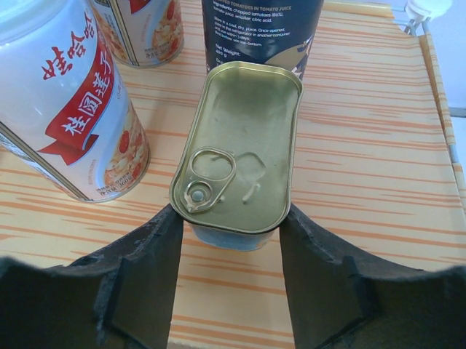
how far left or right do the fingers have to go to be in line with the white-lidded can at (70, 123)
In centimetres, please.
The sideways correction needed to align the end effector with the white-lidded can at (70, 123) is 6.7 cm left.

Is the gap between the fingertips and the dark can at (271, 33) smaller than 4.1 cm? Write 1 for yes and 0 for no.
0

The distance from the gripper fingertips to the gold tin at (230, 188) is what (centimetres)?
The gold tin at (230, 188) lies roughly 2.6 cm from the fingertips.

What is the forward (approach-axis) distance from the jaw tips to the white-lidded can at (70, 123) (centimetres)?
Along the gripper's pointing direction, the white-lidded can at (70, 123) lies ahead of the fingertips by 1.0 cm.

